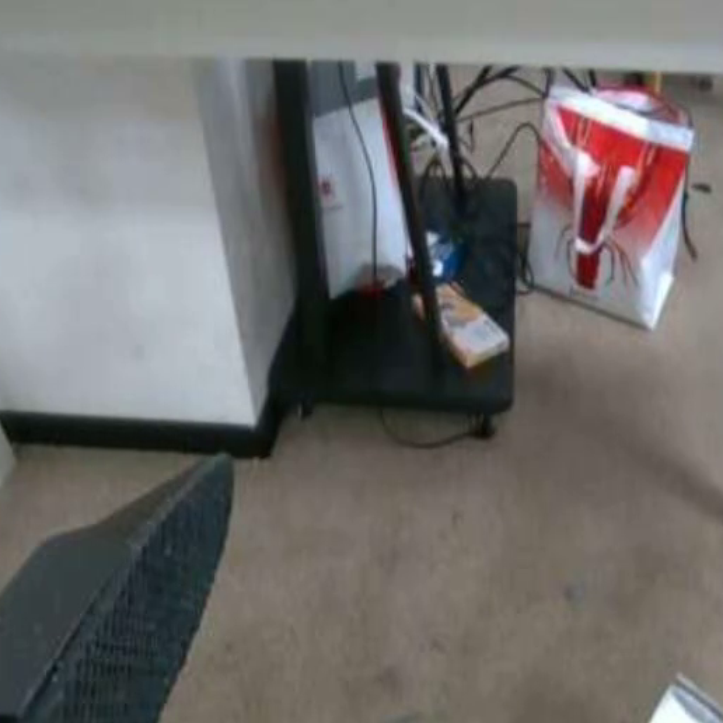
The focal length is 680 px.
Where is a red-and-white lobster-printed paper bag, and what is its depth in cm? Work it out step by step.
Location: (615, 146)
Edges: (535, 193), (679, 213)
Size in the image = sqrt((679 - 535)**2 + (213 - 193)**2) = 145 px
True size ~ 28.7 cm
Distance from the camera = focal length * true size / size in the image = 680 * 28.7 / 145 = 134.6 cm
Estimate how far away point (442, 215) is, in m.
1.503
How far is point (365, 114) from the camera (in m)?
1.116
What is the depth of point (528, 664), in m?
0.913
